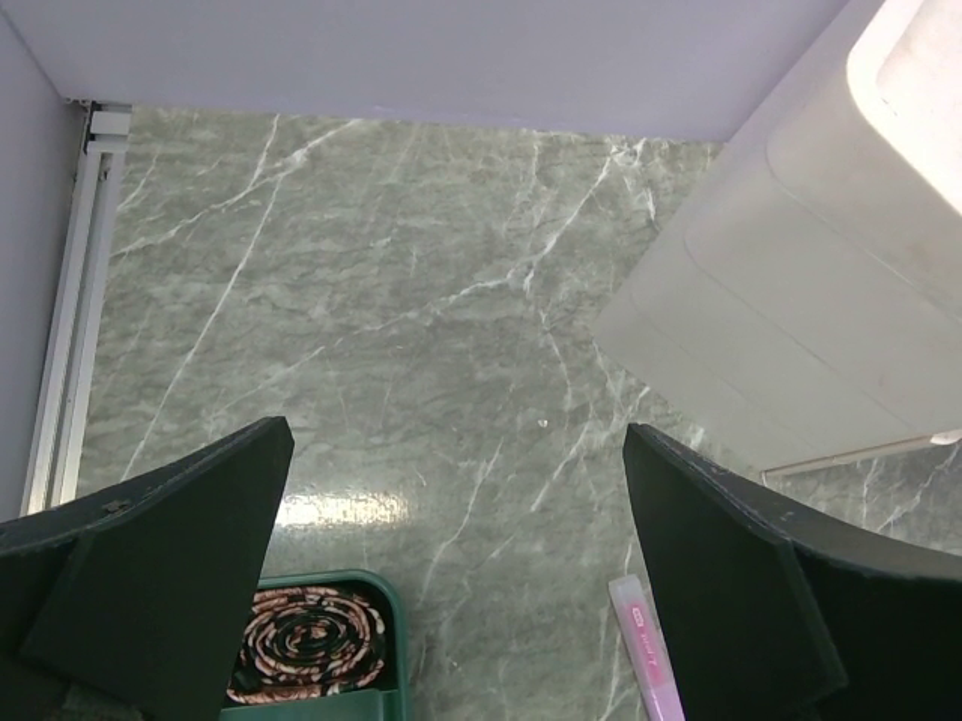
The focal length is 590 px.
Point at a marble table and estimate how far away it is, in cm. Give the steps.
Pixel: (376, 301)
Opposite edges: (92, 402), (712, 440)
Apparent size = √((712 − 92)² + (440 − 402)²) = 621 px
Actual size ≈ 46.3 cm
Depth = focal length × actual size / apparent size = 590 × 46.3 / 621 = 44.0 cm
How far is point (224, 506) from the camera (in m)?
0.112
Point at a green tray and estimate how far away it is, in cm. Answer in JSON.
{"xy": [331, 580], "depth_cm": 32.0}
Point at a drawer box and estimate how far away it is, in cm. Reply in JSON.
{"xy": [789, 308], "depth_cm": 31.5}
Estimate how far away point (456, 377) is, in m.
0.453
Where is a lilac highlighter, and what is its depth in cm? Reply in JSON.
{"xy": [642, 657], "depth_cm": 40.8}
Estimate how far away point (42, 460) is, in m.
0.406
